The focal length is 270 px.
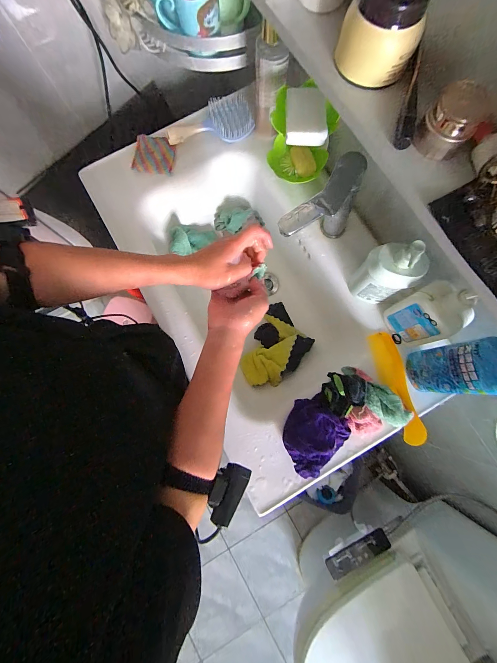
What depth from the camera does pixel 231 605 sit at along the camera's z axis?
1.095 m

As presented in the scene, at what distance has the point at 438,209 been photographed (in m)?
0.267

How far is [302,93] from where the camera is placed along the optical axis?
1.400 ft

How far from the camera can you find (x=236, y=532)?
1152 mm

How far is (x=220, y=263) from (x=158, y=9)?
48.4 cm

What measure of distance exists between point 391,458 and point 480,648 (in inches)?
18.80

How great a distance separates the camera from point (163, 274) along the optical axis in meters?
0.383

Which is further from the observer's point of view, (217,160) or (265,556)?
(265,556)

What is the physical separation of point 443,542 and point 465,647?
0.997 ft

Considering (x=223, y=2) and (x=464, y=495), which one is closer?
(x=223, y=2)

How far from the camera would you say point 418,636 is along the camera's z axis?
0.869m

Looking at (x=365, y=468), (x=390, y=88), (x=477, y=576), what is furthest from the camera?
(x=365, y=468)

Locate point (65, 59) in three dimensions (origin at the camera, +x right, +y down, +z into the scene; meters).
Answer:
(-0.394, -0.583, 0.578)

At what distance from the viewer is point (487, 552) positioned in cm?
66.1

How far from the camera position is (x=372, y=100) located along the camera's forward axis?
0.301m

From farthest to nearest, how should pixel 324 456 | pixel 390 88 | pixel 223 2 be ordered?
pixel 223 2 → pixel 324 456 → pixel 390 88

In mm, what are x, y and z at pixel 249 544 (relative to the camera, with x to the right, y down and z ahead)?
(5, 935, 1182)

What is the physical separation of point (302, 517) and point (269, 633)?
429mm

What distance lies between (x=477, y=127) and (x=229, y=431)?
51.8 centimetres

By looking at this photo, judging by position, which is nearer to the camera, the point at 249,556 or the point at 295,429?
the point at 295,429

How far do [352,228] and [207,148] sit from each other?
358 mm

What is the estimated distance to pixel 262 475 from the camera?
47.5 centimetres

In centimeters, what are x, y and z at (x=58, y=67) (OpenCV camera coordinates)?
(-41.5, -57.6, 58.8)
